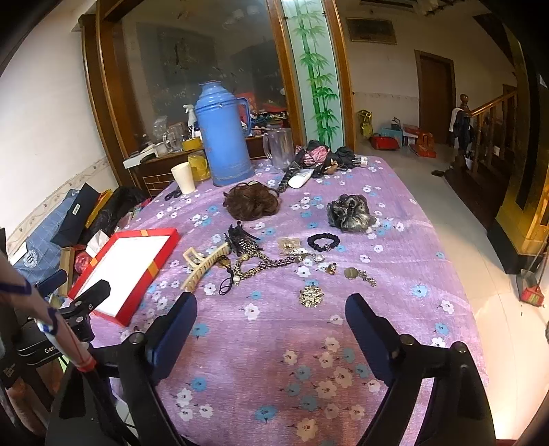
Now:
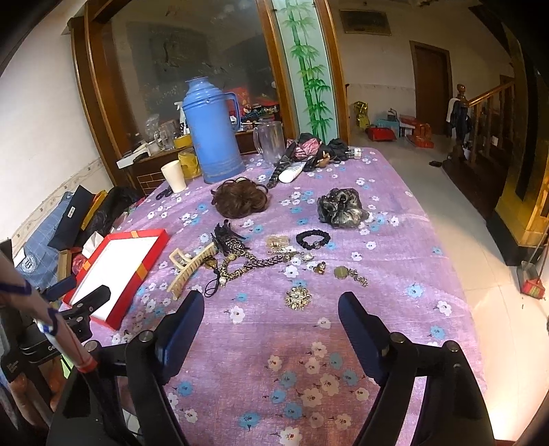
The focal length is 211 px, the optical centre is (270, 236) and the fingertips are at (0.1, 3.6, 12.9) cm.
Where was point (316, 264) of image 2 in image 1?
[327, 265]
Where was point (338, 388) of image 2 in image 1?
[351, 381]
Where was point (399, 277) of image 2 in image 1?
[405, 278]
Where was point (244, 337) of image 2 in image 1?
[259, 334]
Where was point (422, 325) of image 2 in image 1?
[428, 322]
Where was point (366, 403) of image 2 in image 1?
[377, 395]
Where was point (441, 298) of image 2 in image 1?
[444, 298]
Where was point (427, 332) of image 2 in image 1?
[432, 329]
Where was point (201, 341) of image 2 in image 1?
[215, 338]
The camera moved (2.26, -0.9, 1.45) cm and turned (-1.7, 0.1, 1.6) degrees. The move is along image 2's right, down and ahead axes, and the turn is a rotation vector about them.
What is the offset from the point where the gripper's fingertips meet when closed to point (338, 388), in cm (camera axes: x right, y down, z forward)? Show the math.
Same point in image 1: (351, 381)
Lens distortion: too large to triangulate
Depth ≈ 17.8 cm
Right of the camera ≈ 7.4 cm
Down from the camera ≈ 16.6 cm
From the fingertips = (right, down, depth) - fingertips = (7.4, 16.6, 17.8) - (0.1, 3.6, 12.9) = (7.3, 13.0, 4.9) cm
If I closed now, would that point be between the fingertips? no
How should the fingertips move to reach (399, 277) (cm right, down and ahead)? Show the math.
Same point in image 1: (405, 278)
Lens distortion: too large to triangulate
Depth ≈ 27.0 cm
Right of the camera ≈ 19.3 cm
Down from the camera ≈ 6.1 cm
From the fingertips = (right, down, depth) - fingertips = (19.3, 6.1, 27.0) - (0.1, 3.6, 12.9) = (19.2, 2.5, 14.1) cm
If I closed now, would that point be between the fingertips? no
